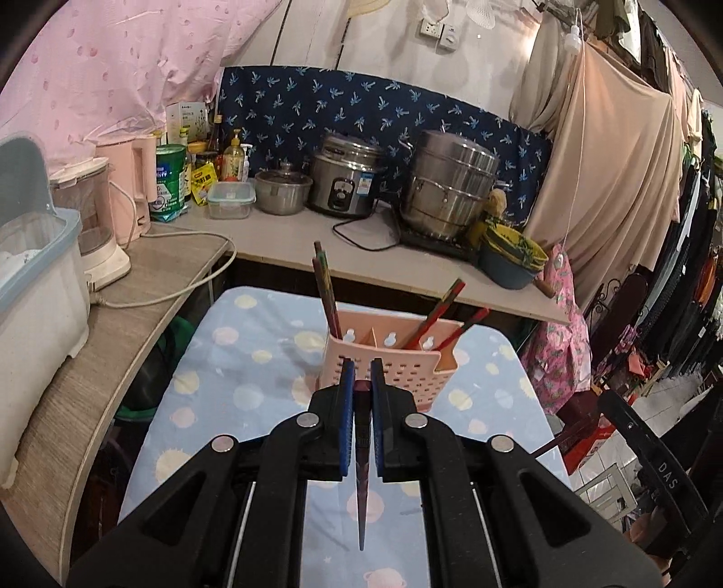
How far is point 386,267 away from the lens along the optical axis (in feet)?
2.311

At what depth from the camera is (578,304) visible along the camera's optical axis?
1.118 meters

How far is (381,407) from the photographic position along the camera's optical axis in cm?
8.5

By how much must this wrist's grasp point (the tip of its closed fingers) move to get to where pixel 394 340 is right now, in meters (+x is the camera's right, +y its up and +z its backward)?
(0.046, -0.033, -0.260)

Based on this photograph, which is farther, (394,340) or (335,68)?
(335,68)

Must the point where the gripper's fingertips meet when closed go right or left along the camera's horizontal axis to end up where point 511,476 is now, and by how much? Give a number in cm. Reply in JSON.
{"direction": "right", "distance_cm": 3.5}

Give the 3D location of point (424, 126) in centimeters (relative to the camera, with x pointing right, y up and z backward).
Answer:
(24.4, 65.9, -93.8)

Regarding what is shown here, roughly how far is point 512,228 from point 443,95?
59.5 centimetres

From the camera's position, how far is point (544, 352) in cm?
85.2

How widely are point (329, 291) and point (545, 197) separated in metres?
1.131

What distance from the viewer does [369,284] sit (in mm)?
706

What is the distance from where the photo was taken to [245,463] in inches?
2.34

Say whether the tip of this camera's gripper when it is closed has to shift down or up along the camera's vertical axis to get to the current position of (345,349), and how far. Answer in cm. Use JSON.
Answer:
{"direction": "down", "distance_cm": 2.9}

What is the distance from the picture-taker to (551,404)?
0.876 m

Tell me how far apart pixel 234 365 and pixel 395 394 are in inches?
15.06

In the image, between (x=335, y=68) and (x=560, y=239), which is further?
(x=560, y=239)

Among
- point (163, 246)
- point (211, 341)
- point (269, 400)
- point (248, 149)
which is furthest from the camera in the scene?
point (248, 149)

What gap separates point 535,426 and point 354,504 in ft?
1.211

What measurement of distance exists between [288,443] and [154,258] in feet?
1.906

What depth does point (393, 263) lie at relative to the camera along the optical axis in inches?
28.95

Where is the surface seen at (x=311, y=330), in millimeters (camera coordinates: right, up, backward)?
(-95, -70, -510)

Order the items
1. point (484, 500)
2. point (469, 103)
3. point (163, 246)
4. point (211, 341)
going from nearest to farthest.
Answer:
1. point (484, 500)
2. point (211, 341)
3. point (163, 246)
4. point (469, 103)

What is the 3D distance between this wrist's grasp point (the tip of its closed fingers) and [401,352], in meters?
0.189

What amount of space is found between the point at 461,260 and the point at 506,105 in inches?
33.33

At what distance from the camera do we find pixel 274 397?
1.231ft

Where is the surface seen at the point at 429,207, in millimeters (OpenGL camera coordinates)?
(201, 255, -788)

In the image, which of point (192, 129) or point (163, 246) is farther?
point (192, 129)
